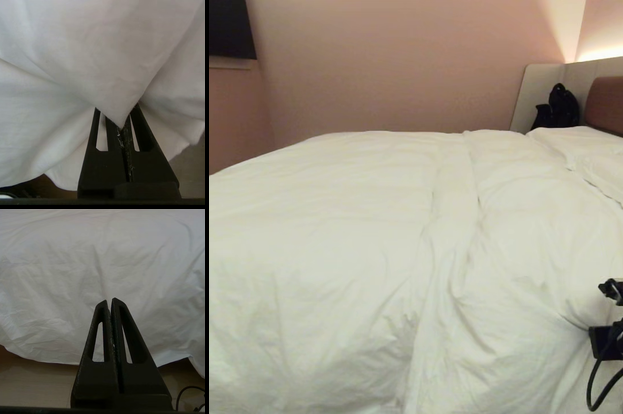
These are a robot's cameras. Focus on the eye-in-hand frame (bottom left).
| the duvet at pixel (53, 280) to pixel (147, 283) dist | 260 mm |
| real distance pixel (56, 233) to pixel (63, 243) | 45 mm |
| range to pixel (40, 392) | 777 mm |
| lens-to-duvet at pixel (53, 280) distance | 527 mm |
